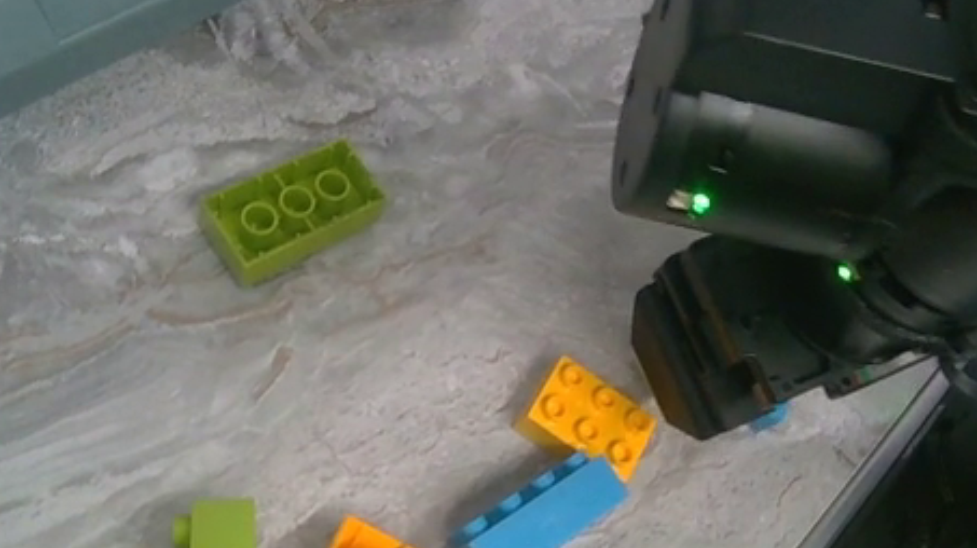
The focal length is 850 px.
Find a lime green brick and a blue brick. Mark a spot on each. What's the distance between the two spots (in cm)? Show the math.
Lime green brick: at (272, 218), depth ≈ 31.9 cm
Blue brick: at (566, 499), depth ≈ 30.8 cm
Difference across the image ≈ 15.1 cm
Depth difference = 31.9 - 30.8 = 1.1 cm
Distance = √(difference across the image² + depth difference²) = √(15.1² + 1.1²) = 15.1 cm
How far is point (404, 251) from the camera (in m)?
0.356
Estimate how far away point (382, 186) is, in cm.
36.3
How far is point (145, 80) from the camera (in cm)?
34.2
